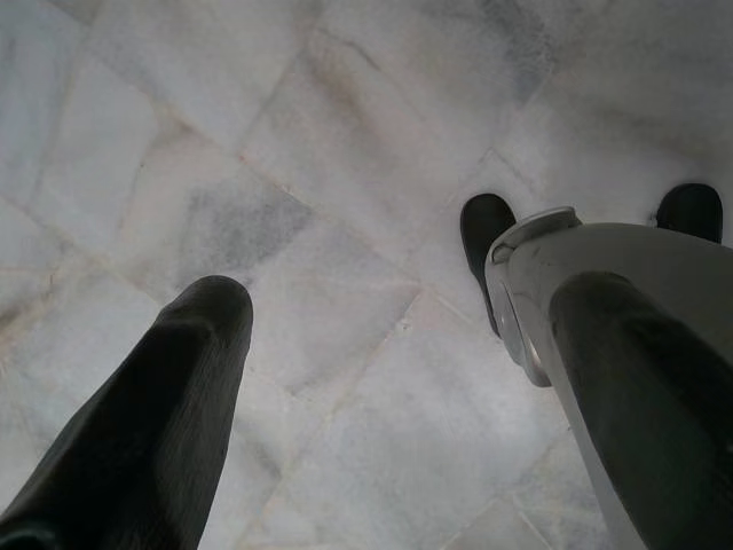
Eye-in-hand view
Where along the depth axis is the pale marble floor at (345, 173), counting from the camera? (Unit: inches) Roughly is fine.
23 in
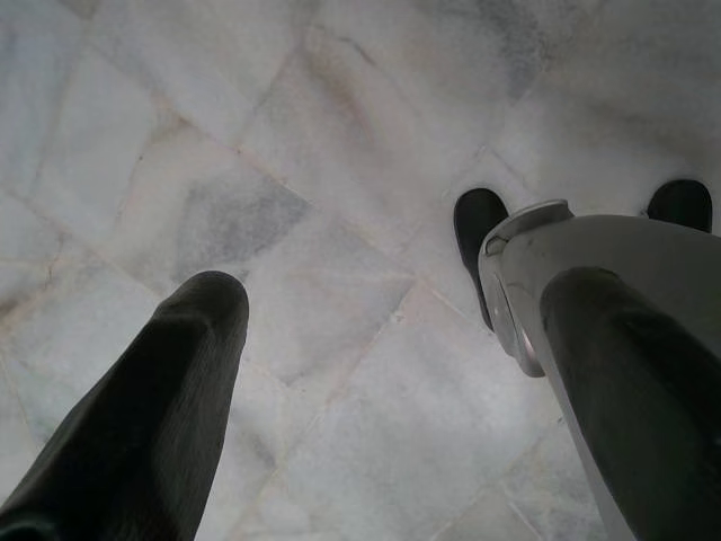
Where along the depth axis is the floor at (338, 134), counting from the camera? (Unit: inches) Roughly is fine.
23 in
